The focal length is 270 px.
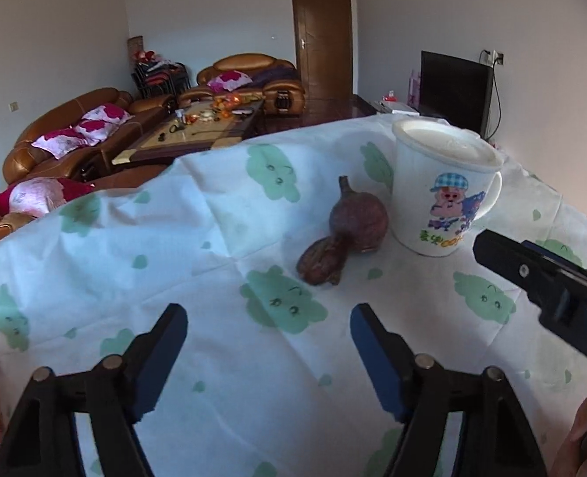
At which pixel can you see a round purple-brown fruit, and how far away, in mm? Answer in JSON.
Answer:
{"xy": [359, 219], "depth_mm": 186}

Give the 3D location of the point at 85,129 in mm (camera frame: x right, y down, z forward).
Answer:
(-1816, -986, 1697)

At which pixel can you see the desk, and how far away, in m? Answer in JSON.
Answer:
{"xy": [232, 368], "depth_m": 0.141}

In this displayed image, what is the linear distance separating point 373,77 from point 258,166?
3.702 metres

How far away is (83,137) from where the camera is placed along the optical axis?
163.0cm

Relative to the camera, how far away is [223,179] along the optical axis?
205 millimetres

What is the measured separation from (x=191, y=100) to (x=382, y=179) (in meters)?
3.303

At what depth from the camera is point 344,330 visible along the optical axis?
0.525ft

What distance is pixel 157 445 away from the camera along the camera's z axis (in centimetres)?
9.9

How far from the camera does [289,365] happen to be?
14.2cm

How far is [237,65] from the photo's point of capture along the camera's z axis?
3.040 m

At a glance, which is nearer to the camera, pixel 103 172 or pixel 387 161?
pixel 387 161

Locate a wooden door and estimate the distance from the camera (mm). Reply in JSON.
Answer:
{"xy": [322, 35], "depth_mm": 3171}

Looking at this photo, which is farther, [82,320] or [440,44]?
[440,44]

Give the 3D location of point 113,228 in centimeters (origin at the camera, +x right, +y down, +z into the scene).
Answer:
(-13.0, -0.7, 16.3)

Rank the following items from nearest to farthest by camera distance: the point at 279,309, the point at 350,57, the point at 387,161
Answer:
the point at 279,309
the point at 387,161
the point at 350,57

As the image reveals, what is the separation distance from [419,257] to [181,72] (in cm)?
415.7

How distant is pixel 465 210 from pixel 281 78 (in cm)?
337.1

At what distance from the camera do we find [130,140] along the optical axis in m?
1.980

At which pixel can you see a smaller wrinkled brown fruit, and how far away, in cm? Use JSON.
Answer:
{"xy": [322, 261], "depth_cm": 17.3}

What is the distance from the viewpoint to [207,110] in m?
1.762
